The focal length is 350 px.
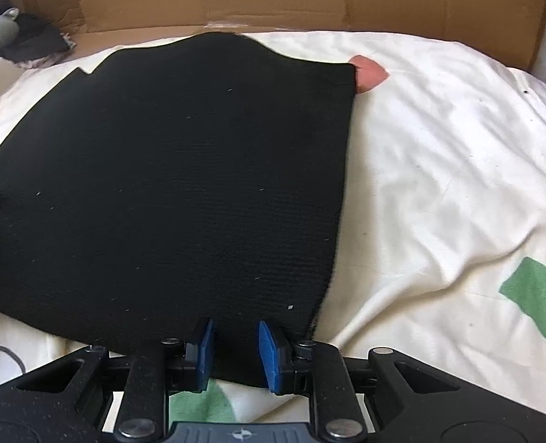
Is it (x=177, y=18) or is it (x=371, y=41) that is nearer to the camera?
(x=371, y=41)

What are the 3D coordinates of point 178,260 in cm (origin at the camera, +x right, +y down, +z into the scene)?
(-4.6, 1.9, 16.8)

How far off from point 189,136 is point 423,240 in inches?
5.88

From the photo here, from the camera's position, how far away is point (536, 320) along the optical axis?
0.480ft

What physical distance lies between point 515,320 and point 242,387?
14.6 centimetres

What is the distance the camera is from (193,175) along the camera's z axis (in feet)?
0.620

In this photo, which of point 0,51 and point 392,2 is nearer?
point 392,2

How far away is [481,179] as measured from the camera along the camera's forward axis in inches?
8.02

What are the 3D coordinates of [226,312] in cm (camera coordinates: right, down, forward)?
(-1.9, 3.7, 13.9)

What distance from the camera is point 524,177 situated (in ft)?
0.645

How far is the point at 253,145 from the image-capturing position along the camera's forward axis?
19.4 centimetres

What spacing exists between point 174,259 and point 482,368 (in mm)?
165

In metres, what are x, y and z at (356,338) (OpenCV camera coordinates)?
(0.040, 0.054, 0.155)

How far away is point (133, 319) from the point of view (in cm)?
14.9

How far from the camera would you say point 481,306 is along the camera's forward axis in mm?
158

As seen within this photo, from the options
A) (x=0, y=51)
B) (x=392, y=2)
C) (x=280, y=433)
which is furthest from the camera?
(x=0, y=51)

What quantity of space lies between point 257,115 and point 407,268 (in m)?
0.124

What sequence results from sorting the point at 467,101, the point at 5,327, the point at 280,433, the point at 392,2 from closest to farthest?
the point at 280,433 < the point at 5,327 < the point at 467,101 < the point at 392,2

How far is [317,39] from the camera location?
332 millimetres

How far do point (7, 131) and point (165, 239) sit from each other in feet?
1.007

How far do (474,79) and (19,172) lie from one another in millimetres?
394

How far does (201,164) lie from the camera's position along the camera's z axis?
19.2cm

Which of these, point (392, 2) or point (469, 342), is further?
point (392, 2)
